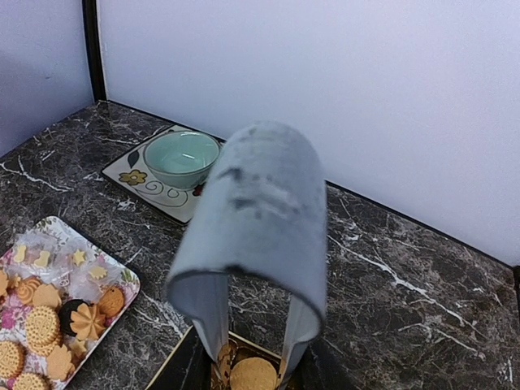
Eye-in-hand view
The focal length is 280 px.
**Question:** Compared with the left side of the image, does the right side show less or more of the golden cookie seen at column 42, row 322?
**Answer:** less

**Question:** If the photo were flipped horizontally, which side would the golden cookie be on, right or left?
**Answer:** right

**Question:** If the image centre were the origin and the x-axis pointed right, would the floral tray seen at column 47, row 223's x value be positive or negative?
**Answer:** negative

